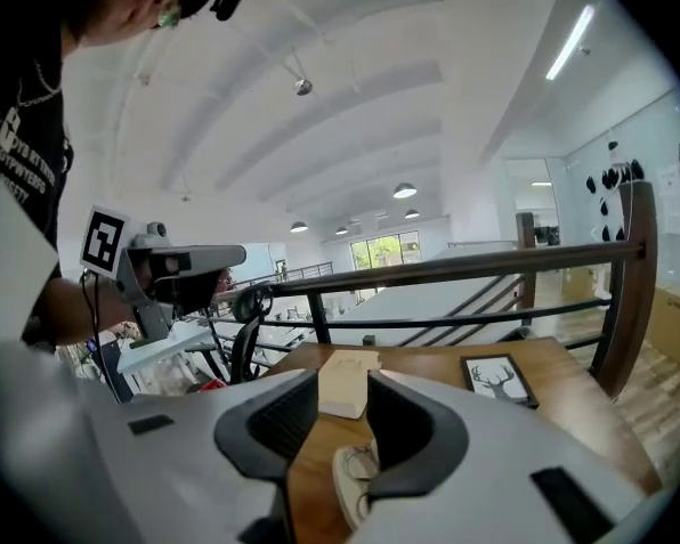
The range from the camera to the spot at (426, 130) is 113.8 inches.
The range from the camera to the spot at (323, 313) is 31.9 inches.
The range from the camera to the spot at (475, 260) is 18.7 inches.
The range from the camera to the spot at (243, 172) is 138.7 inches.
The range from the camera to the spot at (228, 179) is 142.1 inches.
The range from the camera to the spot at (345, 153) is 141.8 inches.
